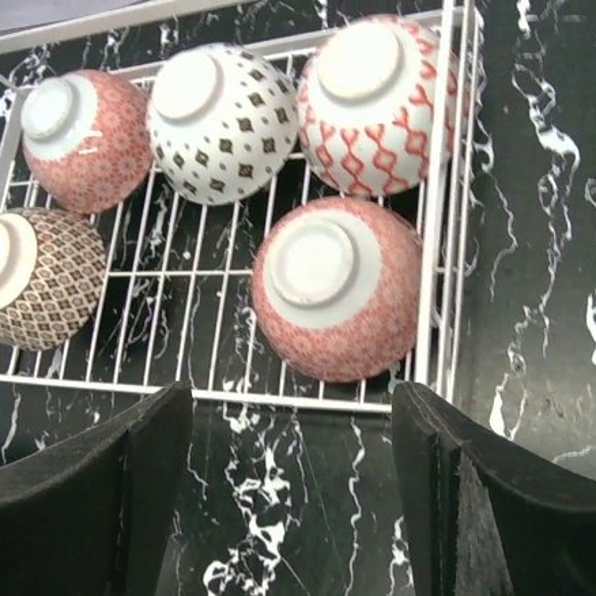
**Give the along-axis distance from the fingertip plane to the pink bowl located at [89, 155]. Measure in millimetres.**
265 mm

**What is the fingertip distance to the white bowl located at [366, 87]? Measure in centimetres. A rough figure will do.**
22 cm

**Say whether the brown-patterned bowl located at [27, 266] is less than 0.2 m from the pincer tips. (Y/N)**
N

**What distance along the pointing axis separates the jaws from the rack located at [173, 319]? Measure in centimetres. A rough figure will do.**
20 cm

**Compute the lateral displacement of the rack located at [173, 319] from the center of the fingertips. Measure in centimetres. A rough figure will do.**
11 cm to the left

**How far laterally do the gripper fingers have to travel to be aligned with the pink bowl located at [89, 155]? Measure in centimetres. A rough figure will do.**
16 cm to the left

